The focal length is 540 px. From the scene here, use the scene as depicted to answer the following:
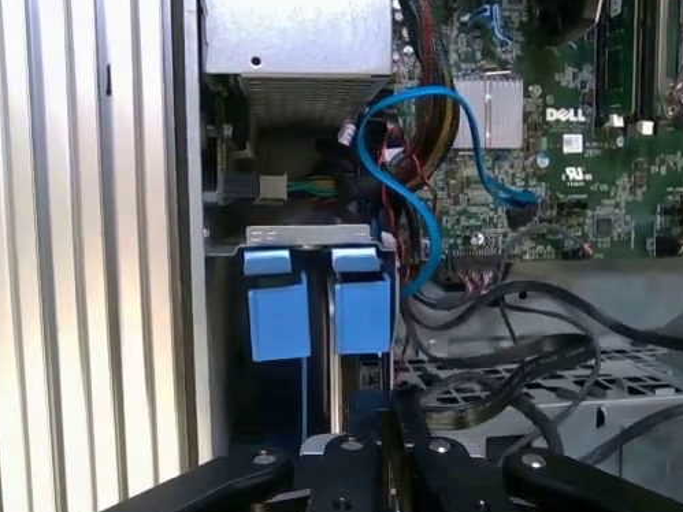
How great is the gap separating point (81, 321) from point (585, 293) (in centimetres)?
32.6

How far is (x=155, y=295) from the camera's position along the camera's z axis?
33.3cm

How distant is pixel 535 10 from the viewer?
0.328 m

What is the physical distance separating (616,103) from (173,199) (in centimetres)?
27.5

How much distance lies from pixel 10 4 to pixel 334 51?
0.242 m

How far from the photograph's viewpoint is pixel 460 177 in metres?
0.335

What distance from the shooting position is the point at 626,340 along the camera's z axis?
36.4cm

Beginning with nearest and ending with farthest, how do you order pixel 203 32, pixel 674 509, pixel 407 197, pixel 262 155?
pixel 674 509
pixel 203 32
pixel 407 197
pixel 262 155

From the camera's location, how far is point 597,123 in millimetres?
342

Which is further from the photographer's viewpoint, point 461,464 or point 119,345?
point 119,345

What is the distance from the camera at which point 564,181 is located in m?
0.345

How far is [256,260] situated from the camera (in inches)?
7.37

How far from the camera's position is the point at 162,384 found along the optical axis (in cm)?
33.8

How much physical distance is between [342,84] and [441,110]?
8.5 cm

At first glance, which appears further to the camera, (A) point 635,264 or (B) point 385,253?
(A) point 635,264

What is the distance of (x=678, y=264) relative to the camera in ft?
1.227

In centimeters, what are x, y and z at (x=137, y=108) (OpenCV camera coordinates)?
(-12.3, -8.9, 32.3)

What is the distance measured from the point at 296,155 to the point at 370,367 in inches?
6.09

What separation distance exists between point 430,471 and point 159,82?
0.296 m

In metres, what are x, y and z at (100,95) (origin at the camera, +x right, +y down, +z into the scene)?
(-0.144, -0.096, 0.320)

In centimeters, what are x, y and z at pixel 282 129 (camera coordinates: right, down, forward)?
(-3.3, -7.2, 30.5)

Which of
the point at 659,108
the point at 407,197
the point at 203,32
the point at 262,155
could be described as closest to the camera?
the point at 203,32
